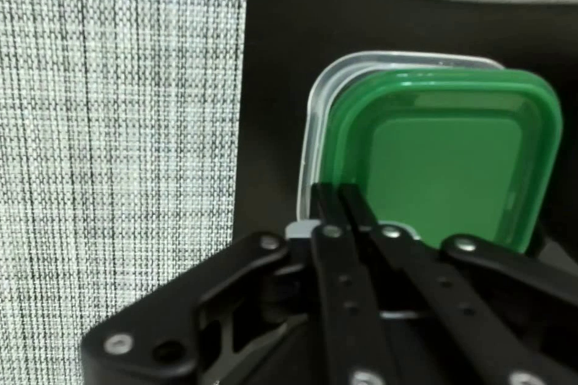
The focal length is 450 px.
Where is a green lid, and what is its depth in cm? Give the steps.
Position in the image: (442, 136)
Opposite edges: (322, 148), (553, 163)
Size in pixels = √((553 - 322)² + (163 - 148)²) = 231 px
Physical size ≈ 8.4 cm
Distance from the camera = focal length · physical size / size in pixels = 450 · 8.4 / 231 = 16.4 cm
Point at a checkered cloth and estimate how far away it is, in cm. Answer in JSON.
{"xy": [51, 61], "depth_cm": 18.6}
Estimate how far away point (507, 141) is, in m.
0.159
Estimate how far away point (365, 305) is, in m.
0.090
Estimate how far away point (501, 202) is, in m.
0.168
